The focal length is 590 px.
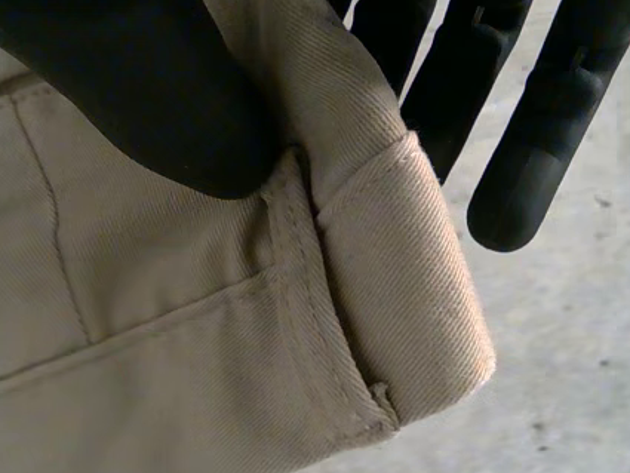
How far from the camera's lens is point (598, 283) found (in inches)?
28.06

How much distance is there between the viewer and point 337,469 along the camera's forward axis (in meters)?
0.552

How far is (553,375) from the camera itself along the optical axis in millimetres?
662

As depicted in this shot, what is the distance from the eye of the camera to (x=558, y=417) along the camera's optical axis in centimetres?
65.1

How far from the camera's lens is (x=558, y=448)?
64.1cm

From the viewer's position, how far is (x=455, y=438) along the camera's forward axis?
602mm

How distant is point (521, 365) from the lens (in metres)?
0.650

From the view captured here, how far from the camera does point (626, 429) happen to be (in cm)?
67.7

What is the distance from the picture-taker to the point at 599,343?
0.696 m

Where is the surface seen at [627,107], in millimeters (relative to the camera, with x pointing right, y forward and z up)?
(435, 797, 180)
